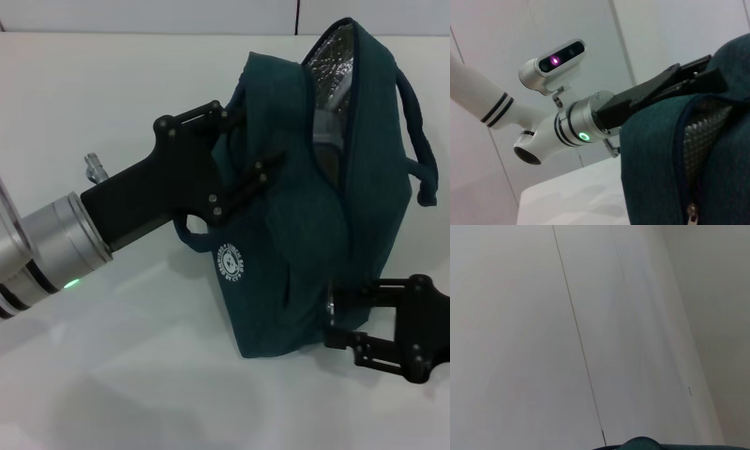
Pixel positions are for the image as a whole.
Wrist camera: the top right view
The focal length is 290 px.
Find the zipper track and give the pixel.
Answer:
(680,140)

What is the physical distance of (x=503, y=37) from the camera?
1.108m

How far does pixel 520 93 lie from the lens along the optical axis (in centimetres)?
114.0

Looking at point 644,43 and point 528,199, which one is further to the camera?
point 644,43

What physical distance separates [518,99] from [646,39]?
538 mm

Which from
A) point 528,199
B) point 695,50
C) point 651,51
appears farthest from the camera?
point 651,51

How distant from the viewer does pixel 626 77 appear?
121.3 centimetres

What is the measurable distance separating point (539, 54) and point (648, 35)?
427mm

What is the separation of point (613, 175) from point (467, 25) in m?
0.828

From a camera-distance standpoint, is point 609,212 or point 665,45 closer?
point 609,212

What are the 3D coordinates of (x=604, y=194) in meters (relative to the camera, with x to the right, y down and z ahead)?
(0.009, 0.152, 0.540)

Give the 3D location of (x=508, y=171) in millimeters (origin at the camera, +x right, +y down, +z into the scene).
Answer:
(-378, 243, 1213)

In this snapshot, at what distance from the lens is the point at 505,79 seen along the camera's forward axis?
1.126 metres

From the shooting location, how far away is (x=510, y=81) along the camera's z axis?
3.708 ft

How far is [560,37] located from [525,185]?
63.0 cm

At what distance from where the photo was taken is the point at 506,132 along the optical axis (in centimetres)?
118.7

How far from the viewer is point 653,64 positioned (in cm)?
102.4

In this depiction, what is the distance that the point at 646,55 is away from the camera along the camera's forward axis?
1.058 metres
